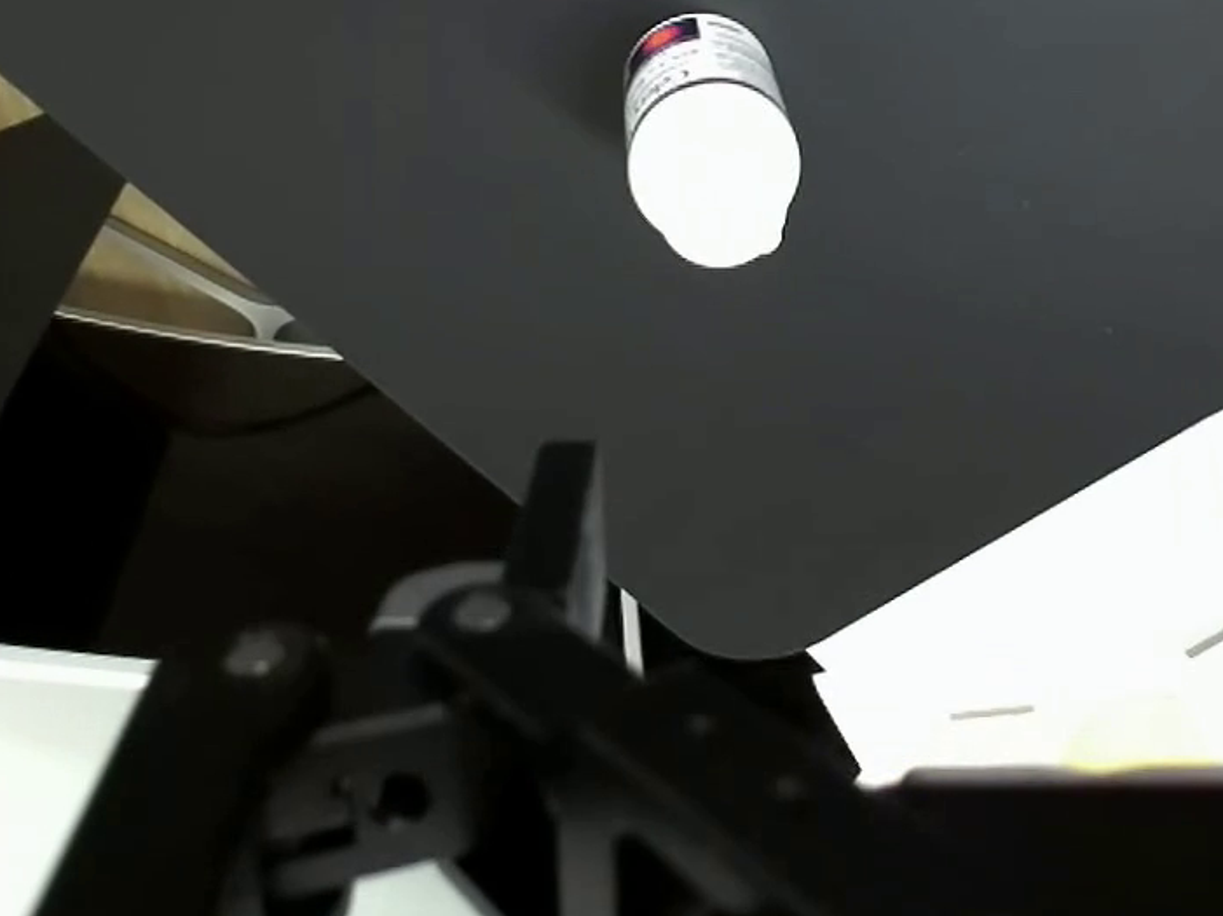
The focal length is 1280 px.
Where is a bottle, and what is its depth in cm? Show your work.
Location: (712, 147)
Endpoints: (625, 169), (787, 113)
Apparent span = sqrt((787 - 625)^2 + (169 - 113)^2) = 171 px
True span ≈ 5.5 cm
Depth = focal length * true span / apparent span = 1280 * 5.5 / 171 = 41.2 cm
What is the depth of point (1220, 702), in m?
0.713
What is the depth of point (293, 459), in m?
1.555
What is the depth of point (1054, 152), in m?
0.508
